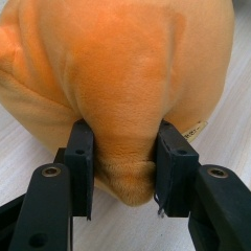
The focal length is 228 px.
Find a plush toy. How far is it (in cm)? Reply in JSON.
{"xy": [121, 79], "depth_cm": 7.8}
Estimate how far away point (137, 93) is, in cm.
7.9
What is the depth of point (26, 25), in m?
0.088
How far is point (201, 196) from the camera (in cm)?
6.6
